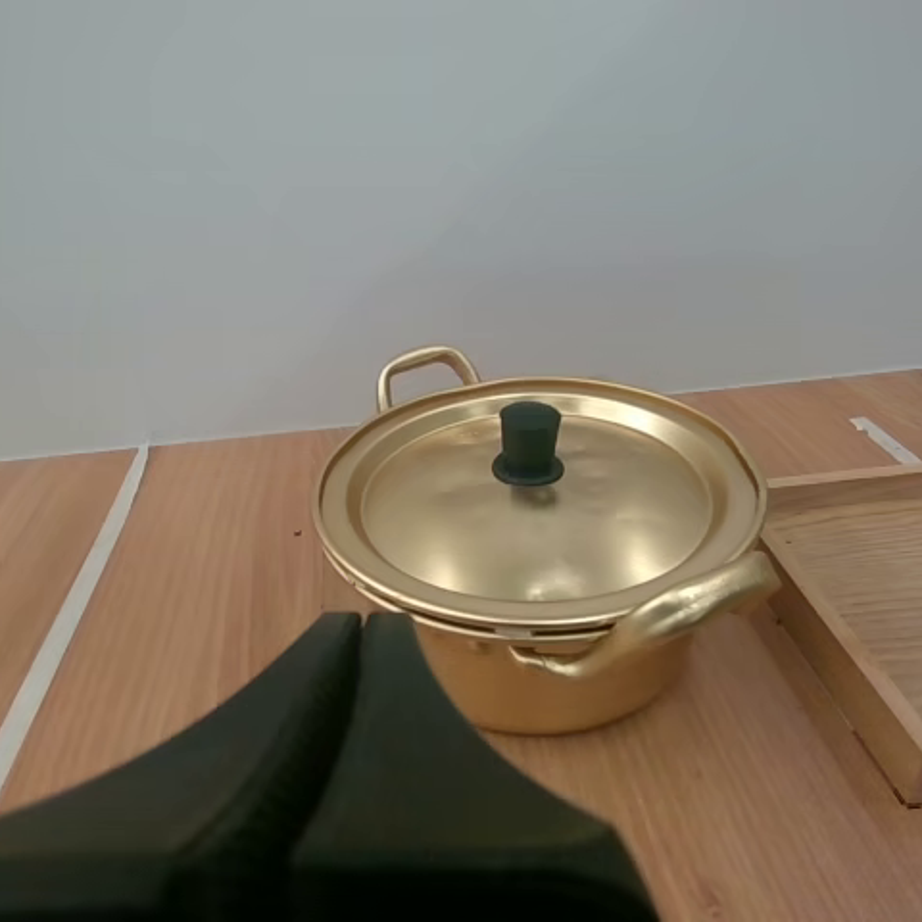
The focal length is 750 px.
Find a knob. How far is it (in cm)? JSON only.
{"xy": [525, 442], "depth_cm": 27.3}
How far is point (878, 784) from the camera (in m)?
0.247
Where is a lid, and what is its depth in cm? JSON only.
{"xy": [586, 519], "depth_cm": 26.2}
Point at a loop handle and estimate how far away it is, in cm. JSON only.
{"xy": [673, 609], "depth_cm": 20.1}
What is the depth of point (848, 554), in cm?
33.7
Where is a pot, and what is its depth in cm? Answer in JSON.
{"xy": [579, 686], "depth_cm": 24.7}
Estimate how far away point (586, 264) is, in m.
0.455
